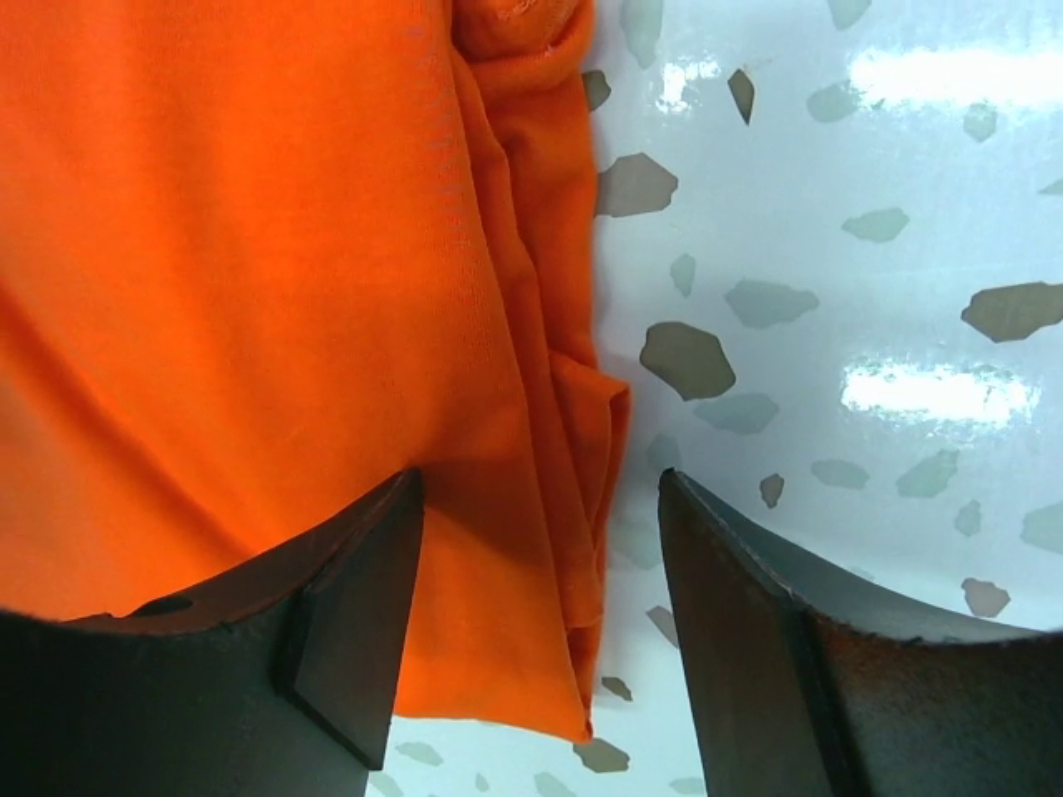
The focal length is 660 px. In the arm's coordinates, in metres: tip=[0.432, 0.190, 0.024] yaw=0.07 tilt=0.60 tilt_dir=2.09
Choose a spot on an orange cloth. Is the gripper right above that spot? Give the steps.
Orange cloth: at (296, 220)
Spot straight below the gripper: (538, 487)
Error right in the image ≈ -0.044 m
Error up in the image ≈ 0.059 m
Image right, in the arm's axes = (cos(yaw), sin(yaw)) = (cos(0.07), sin(0.07)) = (0.998, 0.070)
Image up, in the arm's axes = (-sin(yaw), cos(yaw)) = (-0.070, 0.998)
Move = error right * image right + error up * image up = -0.044 * (0.998, 0.070) + 0.059 * (-0.070, 0.998) = (-0.048, 0.056) m
Goal = tip + move = (0.432, 0.190) + (-0.048, 0.056) = (0.384, 0.246) m
Distance to move = sqrt((-0.048)^2 + 0.056^2) = 0.074 m
Lined up (within 0.02 m)? 0.074 >= 0.02, so no
